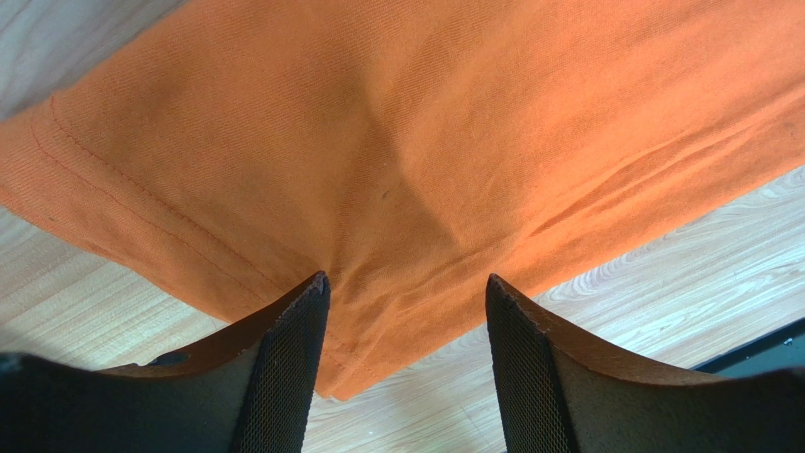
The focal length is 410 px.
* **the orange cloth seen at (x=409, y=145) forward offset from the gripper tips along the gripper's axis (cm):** 2.0
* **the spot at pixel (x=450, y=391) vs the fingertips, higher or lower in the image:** lower
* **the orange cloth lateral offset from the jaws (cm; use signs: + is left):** -0.1
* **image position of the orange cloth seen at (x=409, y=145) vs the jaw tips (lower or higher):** higher
